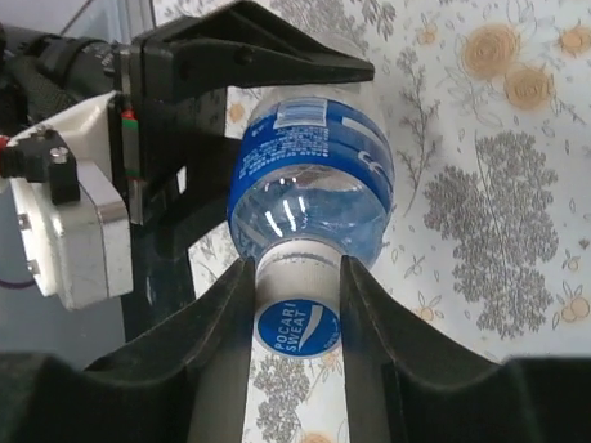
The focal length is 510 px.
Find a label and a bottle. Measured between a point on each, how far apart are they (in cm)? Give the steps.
Label: pixel (295, 326), depth ≈ 14.0 cm
Bottle: pixel (312, 187), depth ≈ 17.4 cm
Difference across the image ≈ 4.0 cm
Depth difference = 17.4 - 14.0 = 3.4 cm
Straight-line distance = sqrt(difference across the image^2 + depth difference^2) = sqrt(4.0^2 + 3.4^2) = 5.2 cm
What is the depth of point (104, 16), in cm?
72.1
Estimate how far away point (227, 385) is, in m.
0.091
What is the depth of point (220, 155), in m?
0.274
